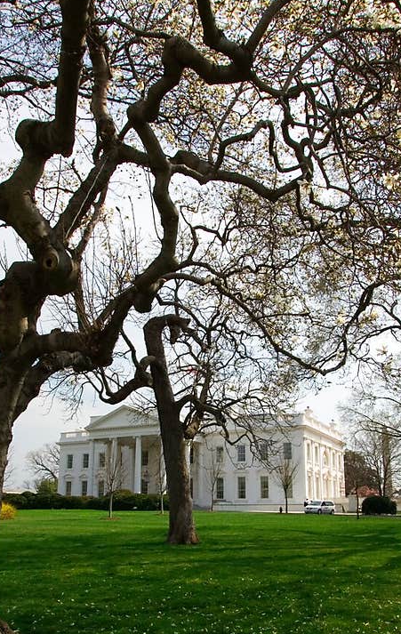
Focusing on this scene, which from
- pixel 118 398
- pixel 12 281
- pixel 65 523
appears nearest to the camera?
pixel 12 281

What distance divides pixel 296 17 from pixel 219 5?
3.18ft

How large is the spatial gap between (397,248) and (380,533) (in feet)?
57.2

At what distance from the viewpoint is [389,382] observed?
12.9 metres

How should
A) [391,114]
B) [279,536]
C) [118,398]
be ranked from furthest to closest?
[279,536] → [118,398] → [391,114]

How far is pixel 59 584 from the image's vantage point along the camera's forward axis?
11207mm

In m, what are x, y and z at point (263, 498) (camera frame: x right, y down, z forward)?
(8.00, 23.09, 73.59)

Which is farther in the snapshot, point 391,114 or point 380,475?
point 380,475

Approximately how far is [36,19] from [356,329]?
7202 millimetres

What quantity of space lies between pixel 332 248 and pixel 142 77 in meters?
3.49

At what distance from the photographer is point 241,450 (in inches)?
2750

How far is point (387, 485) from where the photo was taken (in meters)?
62.9

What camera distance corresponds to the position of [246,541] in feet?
60.9

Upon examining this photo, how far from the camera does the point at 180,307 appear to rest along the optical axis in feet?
57.1

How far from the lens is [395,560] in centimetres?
1393

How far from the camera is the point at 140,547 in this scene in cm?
1702

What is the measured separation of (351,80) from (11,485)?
78.0 metres

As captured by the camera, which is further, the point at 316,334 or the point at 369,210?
the point at 316,334

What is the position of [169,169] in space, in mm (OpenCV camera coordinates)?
(-311, -1455, 6452)

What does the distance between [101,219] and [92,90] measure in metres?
2.66

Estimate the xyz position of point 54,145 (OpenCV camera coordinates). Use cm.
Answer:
(-130, -149, 574)

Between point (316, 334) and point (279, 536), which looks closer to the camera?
point (316, 334)

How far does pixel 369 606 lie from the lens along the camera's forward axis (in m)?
8.86
